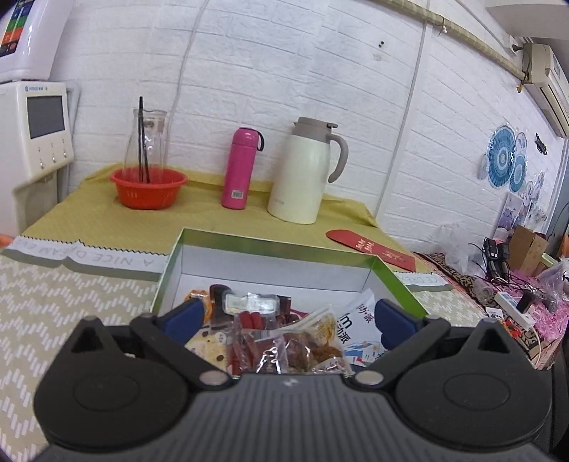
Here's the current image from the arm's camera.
Judging by eye, the surface at (241, 12) is 49 centimetres from the camera.
The surface at (429, 61) sits 67 centimetres from the camera.
The camera is separated from the surface at (315, 435) by 4 centimetres.
Judging by eye, the surface at (154, 347) is 7 centimetres from the camera.
Of the surface at (376, 232) and the surface at (247, 18), the more remote from the camera is the surface at (376, 232).
In camera coordinates, the surface at (426, 137) has a depth of 79 centimetres.
